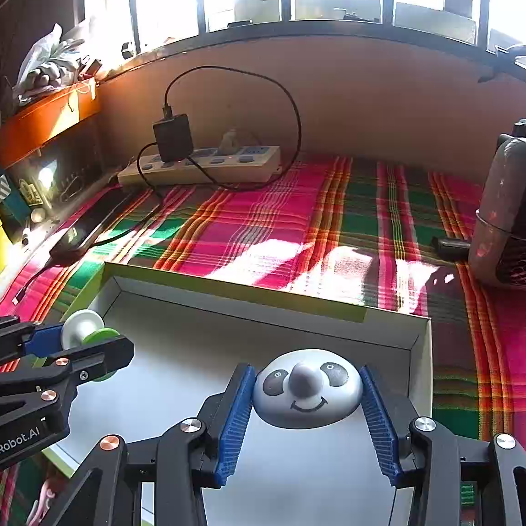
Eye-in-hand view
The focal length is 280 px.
Prompt: How broad is the panda-faced toy @ (309, 388)? No need to be exact.
Response: 4 cm

